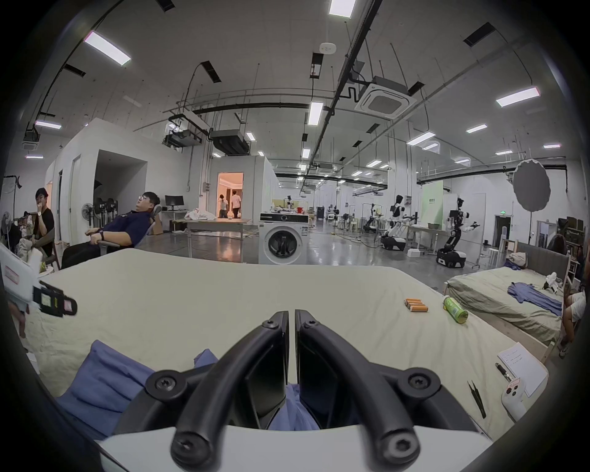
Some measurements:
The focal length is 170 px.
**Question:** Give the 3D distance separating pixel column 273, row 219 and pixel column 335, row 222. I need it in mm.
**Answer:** Around 5797 millimetres.

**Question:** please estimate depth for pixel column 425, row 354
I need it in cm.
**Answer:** Around 29.1 centimetres.

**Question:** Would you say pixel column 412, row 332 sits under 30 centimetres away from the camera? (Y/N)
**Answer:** N.

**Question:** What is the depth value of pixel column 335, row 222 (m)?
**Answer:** Around 7.477 metres.

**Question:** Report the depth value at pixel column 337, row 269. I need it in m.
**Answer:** Around 0.980 metres.

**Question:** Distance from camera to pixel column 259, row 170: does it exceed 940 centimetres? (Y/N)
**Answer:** N.

